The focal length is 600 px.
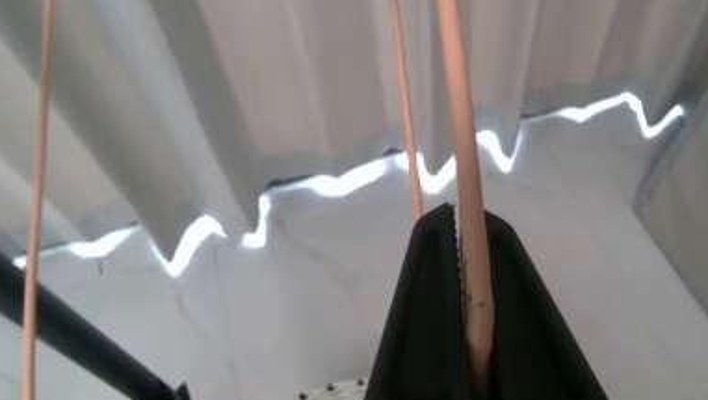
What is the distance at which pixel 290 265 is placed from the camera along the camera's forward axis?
1283 millimetres

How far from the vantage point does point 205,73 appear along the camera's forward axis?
1011mm

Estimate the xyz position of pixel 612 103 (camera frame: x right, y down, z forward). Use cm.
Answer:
(61.5, -23.0, 140.3)

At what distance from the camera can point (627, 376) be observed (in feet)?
3.49

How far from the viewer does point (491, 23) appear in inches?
43.13

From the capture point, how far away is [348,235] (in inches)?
51.50

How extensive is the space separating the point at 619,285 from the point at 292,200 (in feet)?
2.37

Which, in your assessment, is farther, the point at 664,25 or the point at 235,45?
the point at 664,25

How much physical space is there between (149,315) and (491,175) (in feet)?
2.59

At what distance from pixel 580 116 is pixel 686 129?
33.5 cm

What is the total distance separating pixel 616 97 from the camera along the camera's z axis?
1393 mm

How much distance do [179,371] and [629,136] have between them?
1.11 metres

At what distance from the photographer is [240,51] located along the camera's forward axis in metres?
1.03

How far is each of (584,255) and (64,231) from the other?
1.07 meters

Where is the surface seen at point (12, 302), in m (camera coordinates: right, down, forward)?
(-0.160, 0.049, 0.294)

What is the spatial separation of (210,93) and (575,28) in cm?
70.2

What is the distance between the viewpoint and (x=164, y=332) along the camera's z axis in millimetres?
1232

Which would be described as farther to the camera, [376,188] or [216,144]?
[376,188]

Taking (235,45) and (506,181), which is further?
(506,181)

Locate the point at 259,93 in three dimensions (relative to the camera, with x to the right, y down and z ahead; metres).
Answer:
(-0.167, -0.188, 1.118)

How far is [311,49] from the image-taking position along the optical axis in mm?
1047
